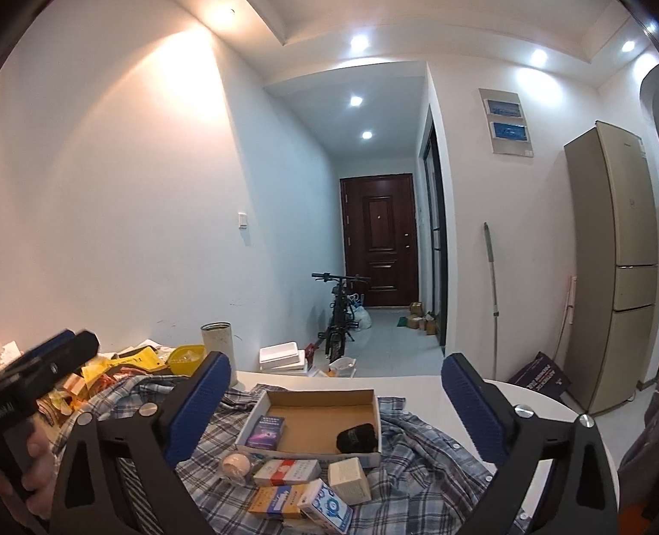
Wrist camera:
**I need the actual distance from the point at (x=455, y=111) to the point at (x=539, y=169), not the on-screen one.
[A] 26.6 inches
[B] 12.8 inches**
A

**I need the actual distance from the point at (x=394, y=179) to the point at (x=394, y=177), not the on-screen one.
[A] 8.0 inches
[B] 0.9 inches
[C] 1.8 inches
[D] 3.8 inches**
C

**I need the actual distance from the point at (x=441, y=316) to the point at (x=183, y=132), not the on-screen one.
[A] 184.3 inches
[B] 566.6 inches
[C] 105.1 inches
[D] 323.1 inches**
C

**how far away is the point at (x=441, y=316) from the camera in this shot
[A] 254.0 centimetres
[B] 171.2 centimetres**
A

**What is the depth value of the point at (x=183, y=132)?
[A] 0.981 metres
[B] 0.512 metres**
A

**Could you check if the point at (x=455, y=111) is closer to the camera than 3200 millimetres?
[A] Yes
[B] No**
A

